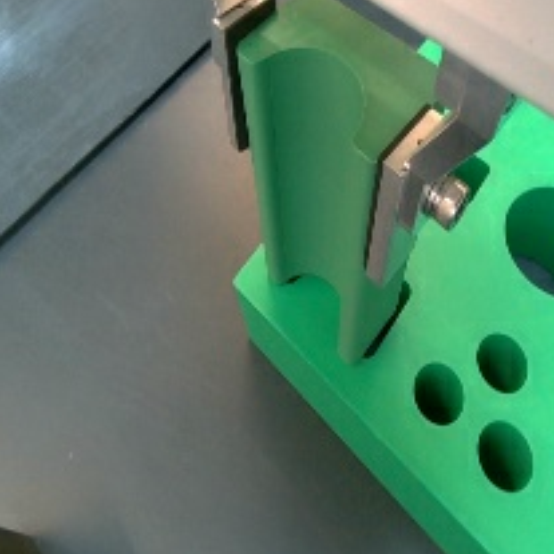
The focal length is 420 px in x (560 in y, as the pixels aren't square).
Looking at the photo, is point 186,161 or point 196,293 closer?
point 196,293

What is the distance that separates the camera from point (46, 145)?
0.315 metres

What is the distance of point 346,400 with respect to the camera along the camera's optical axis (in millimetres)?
184

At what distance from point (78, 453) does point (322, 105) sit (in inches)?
7.83

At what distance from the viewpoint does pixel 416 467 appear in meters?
0.169

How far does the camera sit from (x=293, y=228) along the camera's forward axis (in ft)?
0.592

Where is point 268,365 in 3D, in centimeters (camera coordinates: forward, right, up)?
(24.6, -0.5, -3.9)

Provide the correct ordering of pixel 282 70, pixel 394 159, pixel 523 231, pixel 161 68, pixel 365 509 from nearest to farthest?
1. pixel 394 159
2. pixel 282 70
3. pixel 365 509
4. pixel 523 231
5. pixel 161 68

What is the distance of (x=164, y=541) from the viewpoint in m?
0.214

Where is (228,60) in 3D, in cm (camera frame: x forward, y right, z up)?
(13.7, -1.6, 5.3)

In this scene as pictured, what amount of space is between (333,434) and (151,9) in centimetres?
29.4

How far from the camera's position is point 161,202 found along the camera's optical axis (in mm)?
305

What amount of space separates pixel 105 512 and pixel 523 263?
0.263 metres

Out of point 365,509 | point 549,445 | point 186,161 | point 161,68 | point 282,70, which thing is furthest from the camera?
point 161,68

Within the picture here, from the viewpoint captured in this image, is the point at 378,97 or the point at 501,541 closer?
the point at 378,97

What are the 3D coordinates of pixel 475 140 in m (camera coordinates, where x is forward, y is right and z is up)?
(0.095, 0.046, 0.024)

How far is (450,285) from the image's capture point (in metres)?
0.200

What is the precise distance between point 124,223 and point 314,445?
17.8cm

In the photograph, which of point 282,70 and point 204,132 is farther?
point 204,132

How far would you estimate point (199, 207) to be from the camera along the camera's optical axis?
0.983 feet

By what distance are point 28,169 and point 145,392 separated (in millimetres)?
165

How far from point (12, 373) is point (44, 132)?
0.137 meters

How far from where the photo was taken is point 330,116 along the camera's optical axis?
13.9cm
